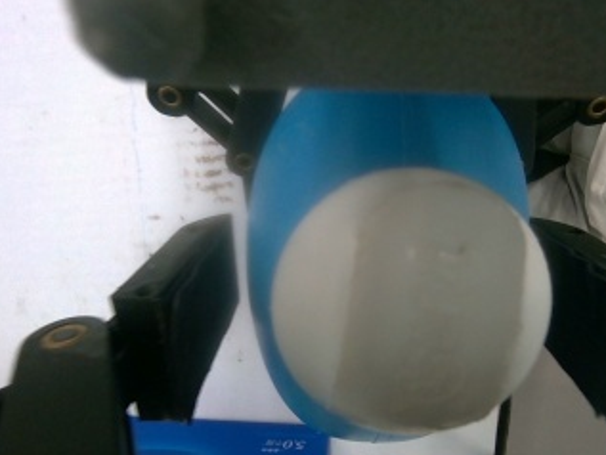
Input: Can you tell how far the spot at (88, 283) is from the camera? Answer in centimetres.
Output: ~36.3 centimetres
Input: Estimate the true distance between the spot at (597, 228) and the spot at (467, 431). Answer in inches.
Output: ~9.7 inches
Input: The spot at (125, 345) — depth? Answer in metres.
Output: ~0.092 metres
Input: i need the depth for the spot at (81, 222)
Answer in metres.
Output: ~0.355 metres
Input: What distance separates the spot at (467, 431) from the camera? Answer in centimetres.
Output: ~34.1 centimetres
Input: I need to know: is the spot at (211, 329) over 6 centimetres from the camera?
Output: yes
